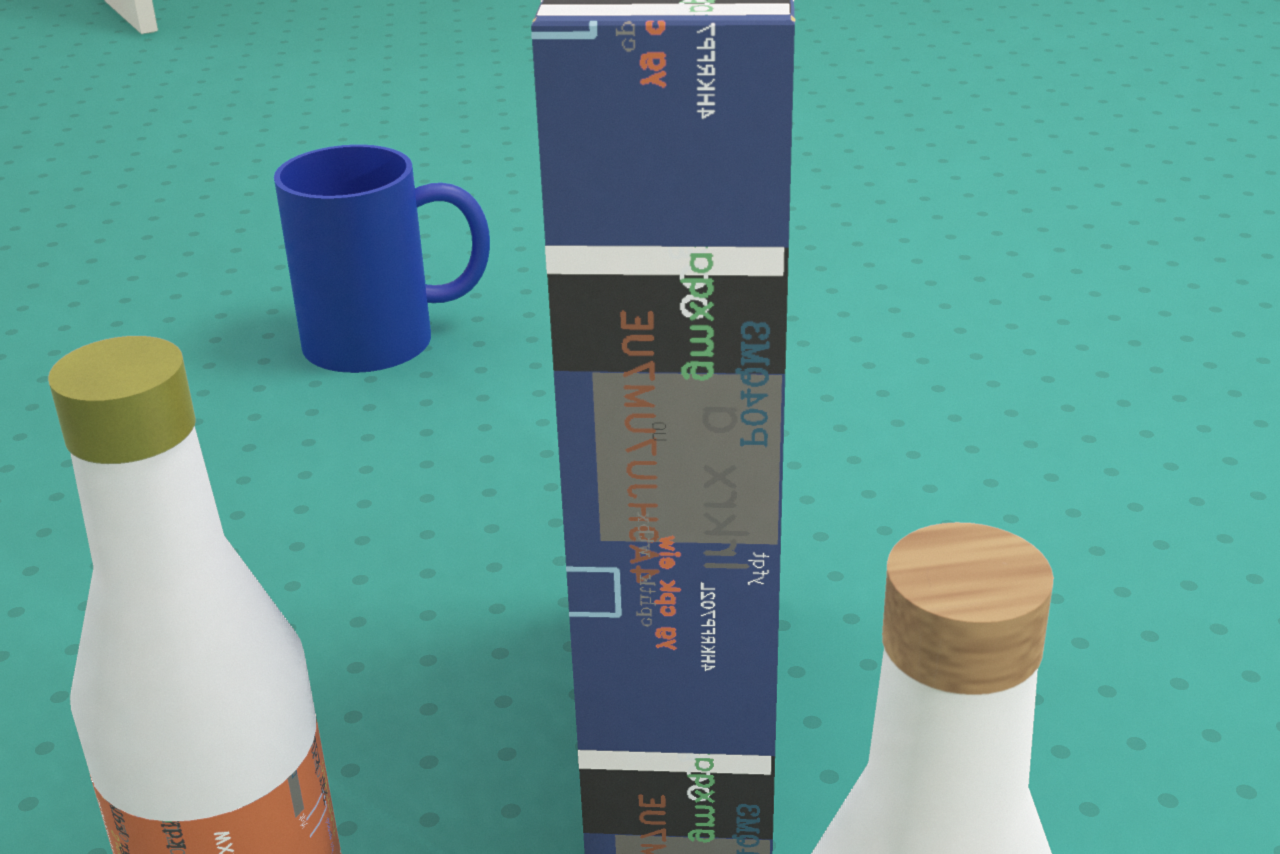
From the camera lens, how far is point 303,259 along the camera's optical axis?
0.791 m

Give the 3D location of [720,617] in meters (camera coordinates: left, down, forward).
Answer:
(-0.022, 0.052, 0.424)

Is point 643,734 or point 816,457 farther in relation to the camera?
point 816,457

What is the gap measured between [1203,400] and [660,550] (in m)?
0.455

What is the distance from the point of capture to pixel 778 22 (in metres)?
0.336

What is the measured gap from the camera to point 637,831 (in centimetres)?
47.0

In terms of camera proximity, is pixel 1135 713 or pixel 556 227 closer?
pixel 556 227

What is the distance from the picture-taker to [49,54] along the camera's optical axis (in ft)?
4.194

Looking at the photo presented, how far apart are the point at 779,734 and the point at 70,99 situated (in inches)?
33.79

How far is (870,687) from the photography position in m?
0.601

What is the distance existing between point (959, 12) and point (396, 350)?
0.702 meters

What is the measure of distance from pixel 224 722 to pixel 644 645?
115 millimetres

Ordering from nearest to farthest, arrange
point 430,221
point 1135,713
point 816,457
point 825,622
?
point 1135,713 < point 825,622 < point 816,457 < point 430,221

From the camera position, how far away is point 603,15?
34.2 cm

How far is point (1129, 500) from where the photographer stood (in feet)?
2.303

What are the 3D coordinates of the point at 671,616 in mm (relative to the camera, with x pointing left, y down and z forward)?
(-9, 52, 425)

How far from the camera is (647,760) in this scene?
0.455 meters
